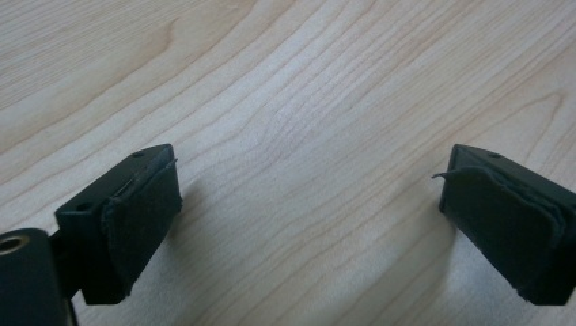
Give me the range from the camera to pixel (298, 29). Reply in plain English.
I'd say 13.0 cm.
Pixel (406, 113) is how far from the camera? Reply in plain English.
11.5 cm from the camera.
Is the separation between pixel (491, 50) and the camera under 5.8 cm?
No
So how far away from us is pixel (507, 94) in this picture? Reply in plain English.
It's 12.0 cm away.
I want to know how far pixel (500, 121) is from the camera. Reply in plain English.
Approximately 11.5 cm.
